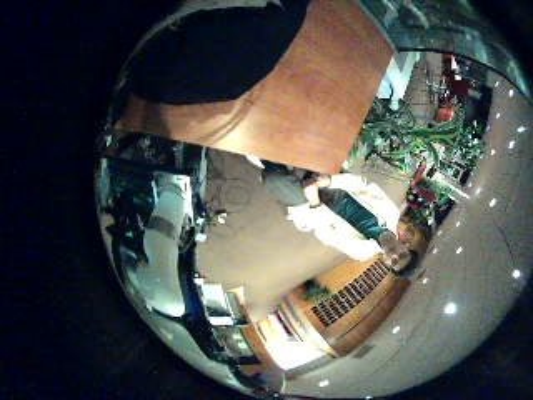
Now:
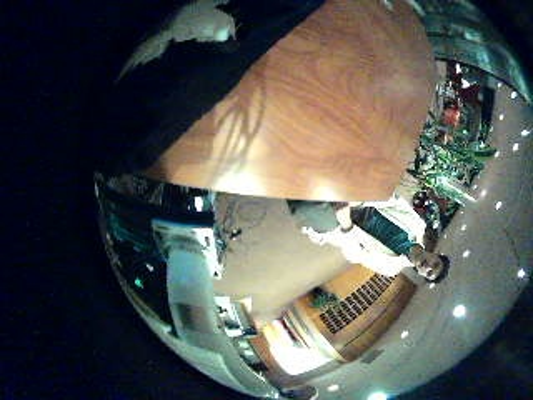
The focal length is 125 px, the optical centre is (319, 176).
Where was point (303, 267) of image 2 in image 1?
[293, 257]
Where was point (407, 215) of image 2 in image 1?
[380, 202]
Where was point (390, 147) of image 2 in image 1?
[315, 119]
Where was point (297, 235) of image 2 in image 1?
[282, 222]
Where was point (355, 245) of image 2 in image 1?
[326, 226]
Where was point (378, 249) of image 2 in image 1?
[349, 231]
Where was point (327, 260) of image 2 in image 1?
[316, 251]
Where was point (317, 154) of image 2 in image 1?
[241, 121]
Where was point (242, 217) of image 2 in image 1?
[229, 200]
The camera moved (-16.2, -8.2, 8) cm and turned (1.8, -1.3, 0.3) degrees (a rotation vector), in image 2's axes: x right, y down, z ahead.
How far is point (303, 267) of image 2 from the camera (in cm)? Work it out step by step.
In image 1: (293, 257)
Lens distortion: too large to triangulate
Estimated depth: about 201.9 cm
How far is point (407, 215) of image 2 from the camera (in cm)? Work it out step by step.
In image 1: (380, 202)
Lens distortion: too large to triangulate
Estimated depth: about 69.1 cm
